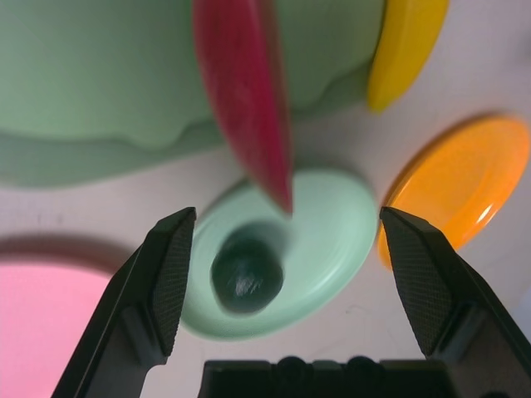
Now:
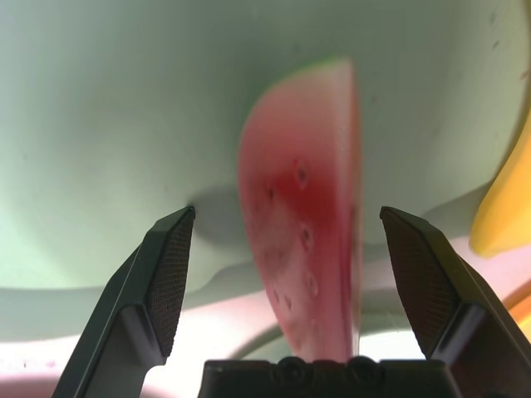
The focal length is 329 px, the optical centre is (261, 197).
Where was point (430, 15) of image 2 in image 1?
out of view
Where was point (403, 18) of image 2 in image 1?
out of view
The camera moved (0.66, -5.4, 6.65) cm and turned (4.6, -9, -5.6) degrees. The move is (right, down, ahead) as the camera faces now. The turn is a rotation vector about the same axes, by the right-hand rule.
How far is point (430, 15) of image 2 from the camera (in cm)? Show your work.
In image 1: out of view, so can't triangulate
Depth by eye ≈ 10.4 cm
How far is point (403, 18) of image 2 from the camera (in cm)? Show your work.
In image 1: out of view, so can't triangulate
Depth by eye ≈ 10.3 cm
